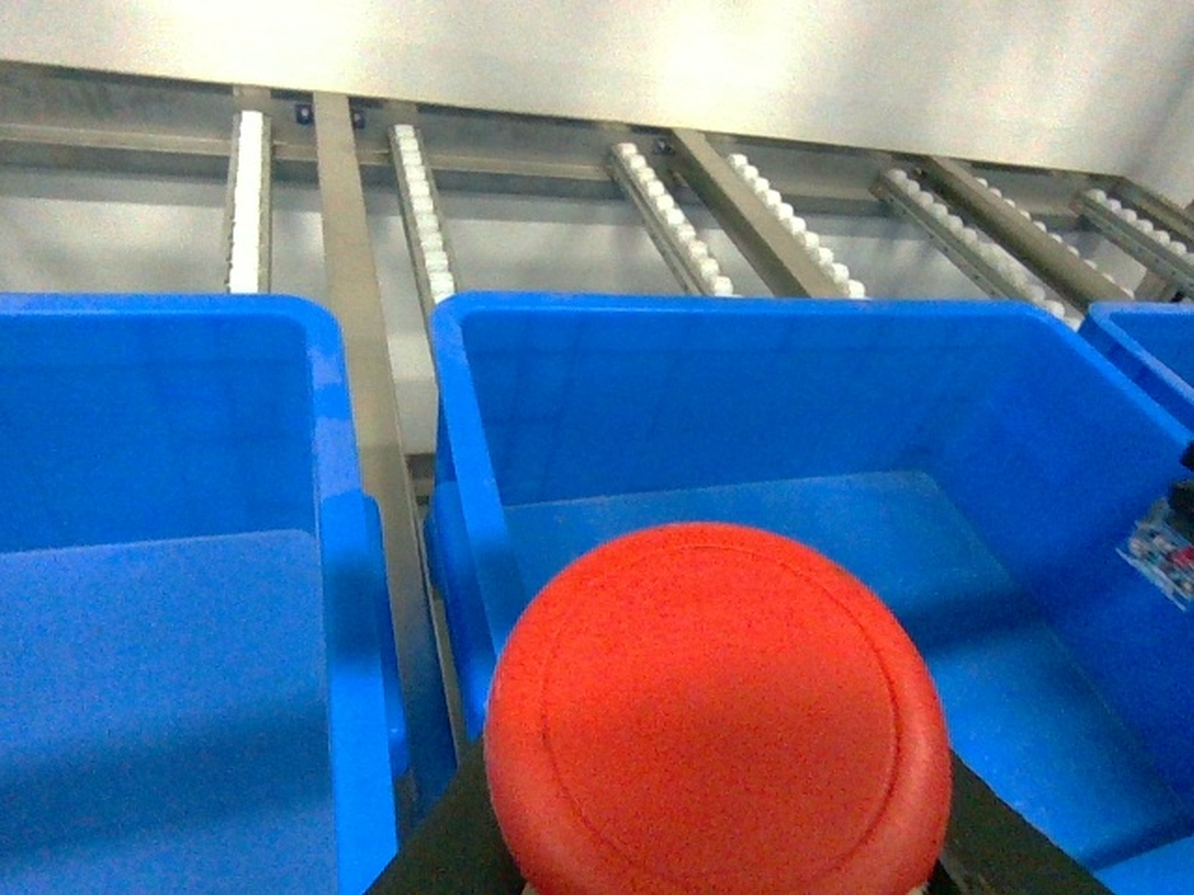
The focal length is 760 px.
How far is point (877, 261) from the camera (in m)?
1.305
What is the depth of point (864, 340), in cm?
48.5
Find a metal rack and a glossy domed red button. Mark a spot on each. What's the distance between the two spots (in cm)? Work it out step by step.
Metal rack: at (694, 187), depth ≈ 96.7 cm
Glossy domed red button: at (715, 713), depth ≈ 6.1 cm
Difference in the image plane ≈ 38.8 cm
Depth difference = 96.7 - 6.1 = 90.6 cm
Total distance = sqrt(difference in the image plane^2 + depth difference^2) = sqrt(38.8^2 + 90.6^2) = 98.6 cm
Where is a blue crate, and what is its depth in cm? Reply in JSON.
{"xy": [956, 448], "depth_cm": 59.5}
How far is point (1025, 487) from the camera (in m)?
0.544
